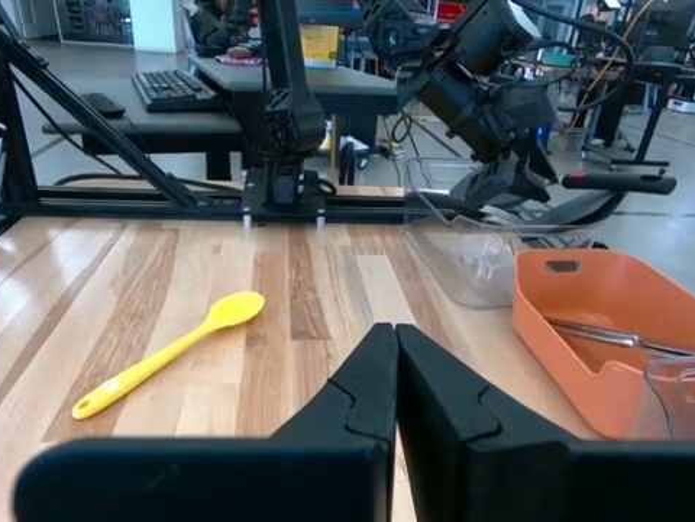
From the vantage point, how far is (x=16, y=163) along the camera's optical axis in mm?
622

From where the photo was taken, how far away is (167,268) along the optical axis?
1.830 ft

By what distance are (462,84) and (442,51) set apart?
0.040 metres

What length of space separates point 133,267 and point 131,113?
0.538m

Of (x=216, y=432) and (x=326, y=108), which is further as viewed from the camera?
(x=326, y=108)

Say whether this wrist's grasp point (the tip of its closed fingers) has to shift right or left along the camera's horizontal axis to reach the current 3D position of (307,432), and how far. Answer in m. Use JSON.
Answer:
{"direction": "left", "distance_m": 0.017}

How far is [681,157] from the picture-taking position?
5076mm

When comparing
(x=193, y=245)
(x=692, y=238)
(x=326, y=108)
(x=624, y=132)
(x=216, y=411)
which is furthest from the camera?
(x=624, y=132)

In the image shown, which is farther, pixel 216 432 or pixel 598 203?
pixel 598 203

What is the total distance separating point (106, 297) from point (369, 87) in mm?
786

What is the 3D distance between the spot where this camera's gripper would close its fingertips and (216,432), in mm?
285

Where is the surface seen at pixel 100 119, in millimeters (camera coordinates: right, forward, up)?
(-324, 621, 185)

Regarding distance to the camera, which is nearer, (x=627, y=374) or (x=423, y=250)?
(x=627, y=374)

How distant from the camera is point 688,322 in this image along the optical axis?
1.397ft

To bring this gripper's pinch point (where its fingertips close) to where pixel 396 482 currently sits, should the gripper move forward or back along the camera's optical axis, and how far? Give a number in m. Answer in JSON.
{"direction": "forward", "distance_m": 0.213}

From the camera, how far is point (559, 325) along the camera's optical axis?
482mm

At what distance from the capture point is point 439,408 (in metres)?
0.069

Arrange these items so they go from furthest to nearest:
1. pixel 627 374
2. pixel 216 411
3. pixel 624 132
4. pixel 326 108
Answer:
pixel 624 132 → pixel 326 108 → pixel 216 411 → pixel 627 374

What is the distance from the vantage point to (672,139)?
17.561 ft

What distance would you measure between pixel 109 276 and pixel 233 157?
525mm

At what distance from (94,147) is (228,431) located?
61.1 cm

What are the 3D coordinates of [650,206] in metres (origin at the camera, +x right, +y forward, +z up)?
(2.416, 3.717, 0.433)

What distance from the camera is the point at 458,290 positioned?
0.543 meters

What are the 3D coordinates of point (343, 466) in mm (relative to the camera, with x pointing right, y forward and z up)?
(0, 35, -15)

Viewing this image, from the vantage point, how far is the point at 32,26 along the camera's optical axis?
5082 millimetres

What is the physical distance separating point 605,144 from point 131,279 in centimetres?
538.5

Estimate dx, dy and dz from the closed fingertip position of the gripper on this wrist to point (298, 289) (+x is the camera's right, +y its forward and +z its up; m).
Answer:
(-0.067, 0.433, -0.013)
